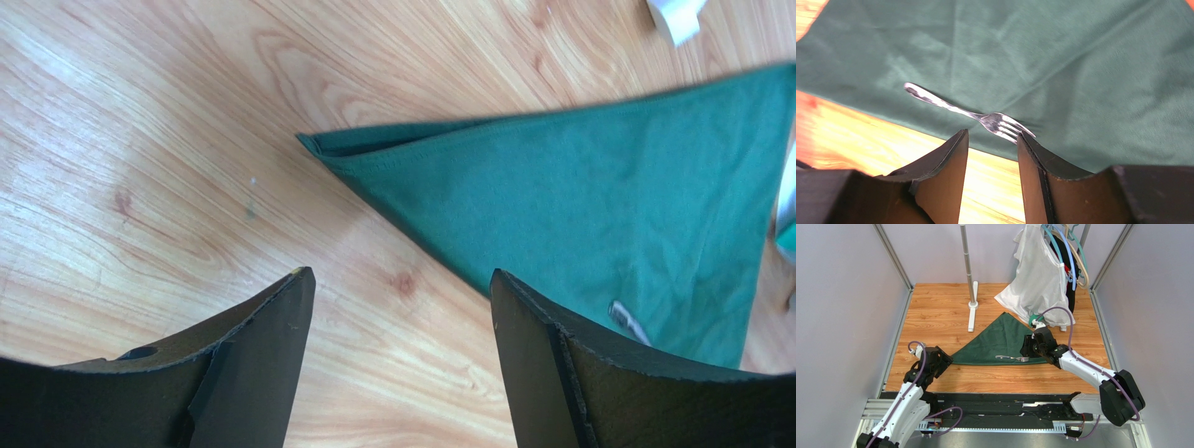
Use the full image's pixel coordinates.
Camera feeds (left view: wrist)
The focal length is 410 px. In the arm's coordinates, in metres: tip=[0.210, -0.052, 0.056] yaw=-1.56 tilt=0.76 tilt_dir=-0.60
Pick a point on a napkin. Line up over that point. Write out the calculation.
Napkin: pixel (598, 196)
Where the gripper would land: (349, 239)
Error right in the image ≈ 0.179 m
Error up in the image ≈ 0.007 m
Image right, in the arm's axes = (cos(yaw), sin(yaw)) = (cos(-1.56), sin(-1.56)) = (0.011, -1.000)
Image up, in the arm's axes = (-sin(yaw), cos(yaw)) = (1.000, 0.011)
Move = error right × image right + error up × image up = 0.179 × (0.011, -1.000) + 0.007 × (1.000, 0.011) = (0.009, -0.179) m
New position = tip + move = (0.210, -0.052) + (0.009, -0.179) = (0.219, -0.231) m
Length of the move = √(0.009² + (-0.179)²) = 0.179 m
Lined up to begin with (within 0.02 m)? 0.179 ≥ 0.02, so no
